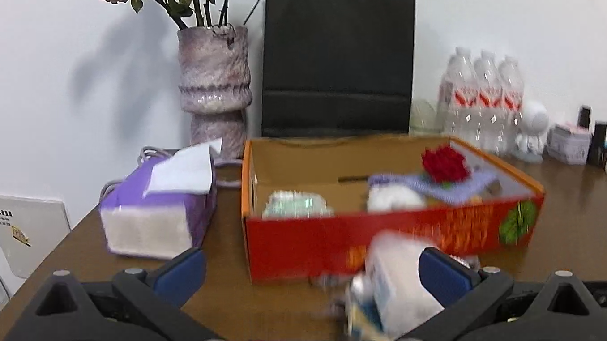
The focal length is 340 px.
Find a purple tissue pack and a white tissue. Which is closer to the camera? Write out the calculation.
Purple tissue pack: pixel (159, 226), depth ≈ 29.6 cm
White tissue: pixel (386, 198), depth ≈ 36.0 cm
Depths: 29.6 < 36.0
Closer: purple tissue pack
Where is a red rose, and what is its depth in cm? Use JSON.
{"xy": [445, 165], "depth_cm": 35.2}
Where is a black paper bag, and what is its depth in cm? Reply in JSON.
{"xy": [338, 48], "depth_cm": 52.9}
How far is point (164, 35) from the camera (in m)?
0.606
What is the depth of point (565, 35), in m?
0.616
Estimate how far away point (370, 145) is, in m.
0.501
